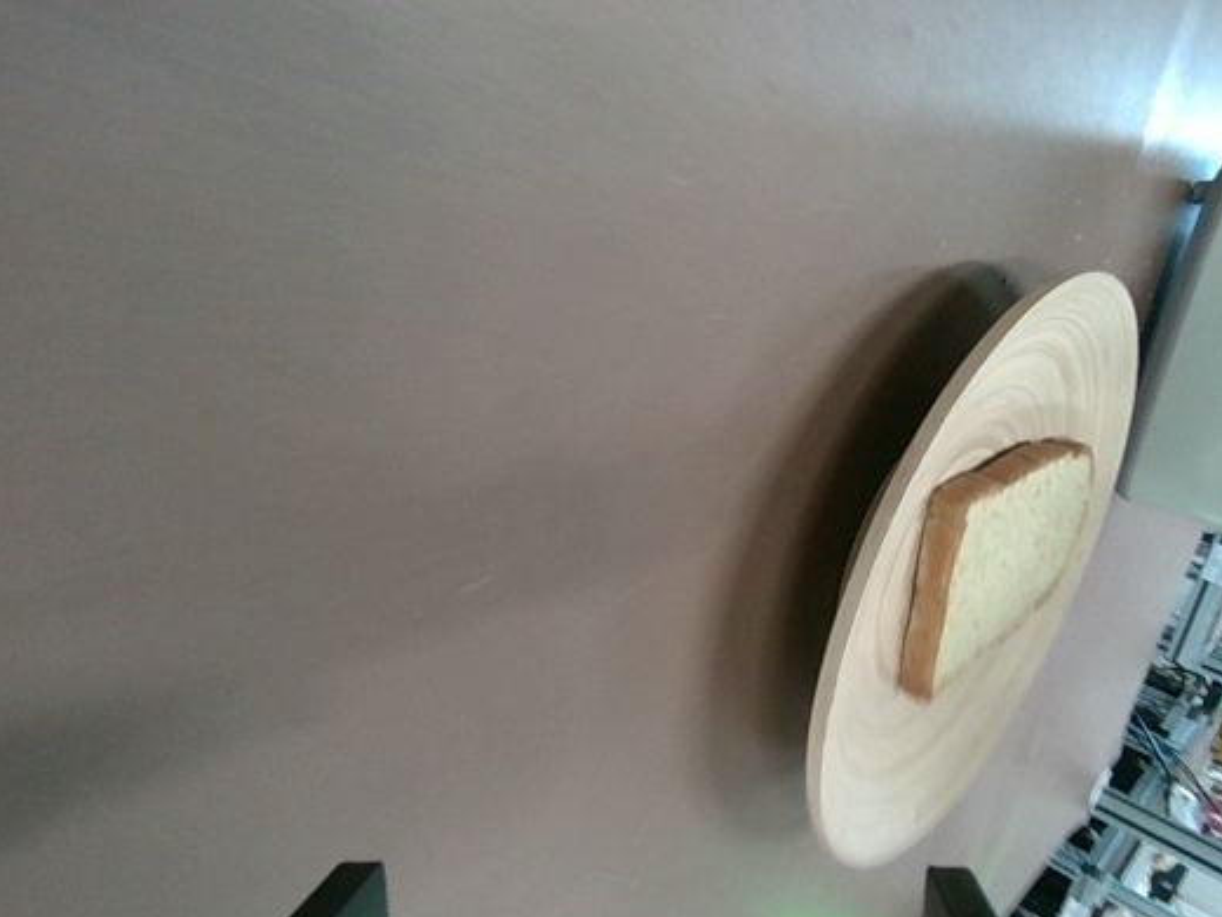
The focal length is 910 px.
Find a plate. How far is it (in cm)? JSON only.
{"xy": [884, 755], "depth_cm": 44.7}
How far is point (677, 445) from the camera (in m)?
0.28
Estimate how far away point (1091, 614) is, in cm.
84.4
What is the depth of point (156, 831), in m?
0.19
